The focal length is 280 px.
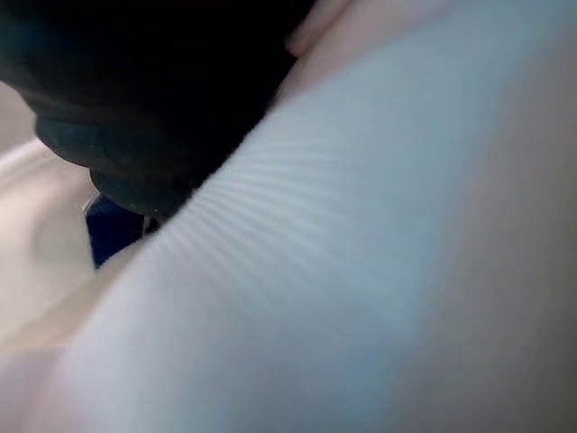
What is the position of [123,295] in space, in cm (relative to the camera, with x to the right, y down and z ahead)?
(-3.4, 1.5, 6.4)

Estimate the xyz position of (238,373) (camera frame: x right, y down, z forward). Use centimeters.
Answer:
(-0.7, 2.7, 5.4)

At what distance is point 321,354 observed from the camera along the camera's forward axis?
0.170ft

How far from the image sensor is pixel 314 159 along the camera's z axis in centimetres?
7.6

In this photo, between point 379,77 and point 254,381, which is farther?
point 379,77

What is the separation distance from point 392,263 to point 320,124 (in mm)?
51

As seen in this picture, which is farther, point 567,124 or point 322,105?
point 322,105

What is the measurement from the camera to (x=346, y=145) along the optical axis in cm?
7.0

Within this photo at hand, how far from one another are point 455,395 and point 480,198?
1.29 inches

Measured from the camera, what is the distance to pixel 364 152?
60 millimetres

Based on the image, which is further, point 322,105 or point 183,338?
point 322,105

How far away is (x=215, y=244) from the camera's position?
8.1 centimetres

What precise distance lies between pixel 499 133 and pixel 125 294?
0.264ft

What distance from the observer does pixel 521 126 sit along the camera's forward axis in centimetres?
4.8

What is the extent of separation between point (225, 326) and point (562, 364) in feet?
0.176

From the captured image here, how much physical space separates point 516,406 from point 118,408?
0.061m

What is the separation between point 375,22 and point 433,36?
0.071 ft

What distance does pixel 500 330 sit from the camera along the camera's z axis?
47 mm

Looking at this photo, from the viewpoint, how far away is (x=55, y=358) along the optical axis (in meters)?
0.043

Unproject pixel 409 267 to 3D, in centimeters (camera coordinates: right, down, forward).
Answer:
(2.4, 0.7, 5.1)

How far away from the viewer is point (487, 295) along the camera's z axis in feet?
0.156
